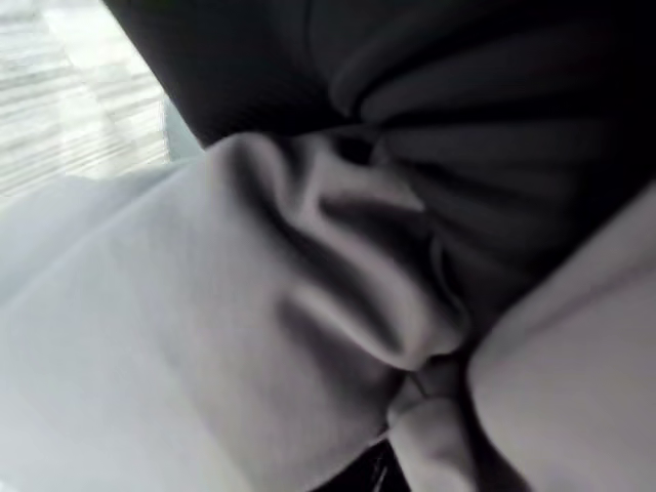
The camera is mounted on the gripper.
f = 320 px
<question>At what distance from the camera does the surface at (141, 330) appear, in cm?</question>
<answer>The surface at (141, 330) sits about 8.2cm away.</answer>
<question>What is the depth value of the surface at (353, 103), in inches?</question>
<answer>Maybe 2.7in.</answer>
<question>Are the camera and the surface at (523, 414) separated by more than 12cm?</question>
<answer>No.</answer>
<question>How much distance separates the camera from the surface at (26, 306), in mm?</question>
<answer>About 91mm from the camera.</answer>
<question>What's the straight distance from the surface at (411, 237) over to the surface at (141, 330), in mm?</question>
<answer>It comes to 72mm.</answer>
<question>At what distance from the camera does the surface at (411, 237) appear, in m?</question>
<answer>0.074m.</answer>
